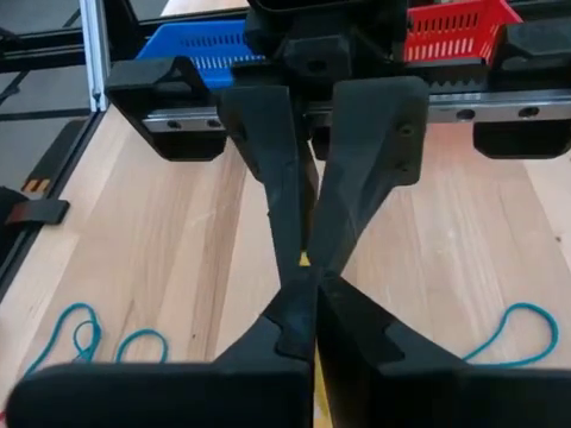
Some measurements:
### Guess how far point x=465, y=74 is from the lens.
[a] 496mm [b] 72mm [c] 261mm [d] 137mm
[d] 137mm

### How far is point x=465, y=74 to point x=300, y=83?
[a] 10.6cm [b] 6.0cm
[b] 6.0cm

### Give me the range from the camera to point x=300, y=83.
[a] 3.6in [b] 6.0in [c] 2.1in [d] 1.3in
[b] 6.0in

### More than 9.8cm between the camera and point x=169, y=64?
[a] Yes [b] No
[a] Yes

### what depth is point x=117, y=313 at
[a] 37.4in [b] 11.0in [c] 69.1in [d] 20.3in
[b] 11.0in

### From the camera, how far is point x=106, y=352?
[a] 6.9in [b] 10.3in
[b] 10.3in

